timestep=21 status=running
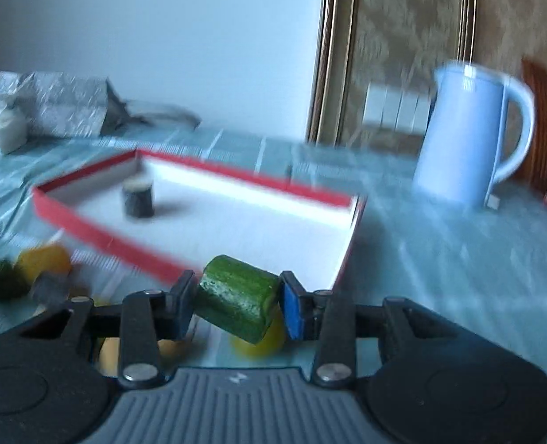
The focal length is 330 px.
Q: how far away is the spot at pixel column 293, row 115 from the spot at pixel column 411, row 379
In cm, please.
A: 79.8
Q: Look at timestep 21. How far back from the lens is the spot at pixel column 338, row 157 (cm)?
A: 64.0
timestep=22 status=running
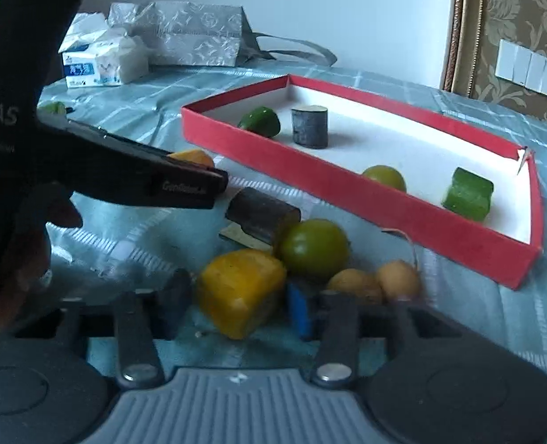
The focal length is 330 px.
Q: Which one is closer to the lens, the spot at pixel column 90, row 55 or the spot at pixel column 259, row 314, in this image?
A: spot at pixel column 259, row 314
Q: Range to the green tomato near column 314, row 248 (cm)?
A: 16.2
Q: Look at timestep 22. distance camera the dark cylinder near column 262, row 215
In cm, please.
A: 17.3
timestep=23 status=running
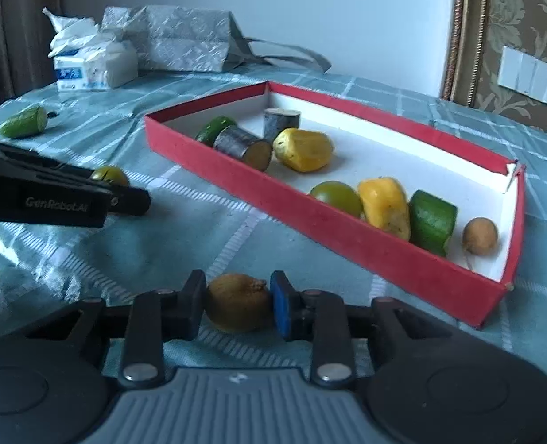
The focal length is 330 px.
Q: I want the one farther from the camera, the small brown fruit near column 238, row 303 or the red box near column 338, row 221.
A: red box
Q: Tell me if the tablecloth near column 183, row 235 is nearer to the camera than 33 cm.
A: yep
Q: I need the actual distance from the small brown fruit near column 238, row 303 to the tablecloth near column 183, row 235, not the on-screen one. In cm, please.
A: 9.9
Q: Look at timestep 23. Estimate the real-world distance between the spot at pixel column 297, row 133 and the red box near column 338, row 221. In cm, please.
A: 11.0
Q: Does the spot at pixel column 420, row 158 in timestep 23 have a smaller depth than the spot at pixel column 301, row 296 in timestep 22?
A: nope
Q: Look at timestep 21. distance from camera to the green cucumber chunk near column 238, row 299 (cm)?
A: 12.2
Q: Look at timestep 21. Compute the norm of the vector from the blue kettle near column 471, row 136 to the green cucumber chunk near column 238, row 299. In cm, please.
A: 51.4
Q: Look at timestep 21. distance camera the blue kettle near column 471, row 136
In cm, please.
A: 46.6
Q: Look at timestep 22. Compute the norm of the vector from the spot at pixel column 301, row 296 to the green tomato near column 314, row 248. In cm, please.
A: 5.8
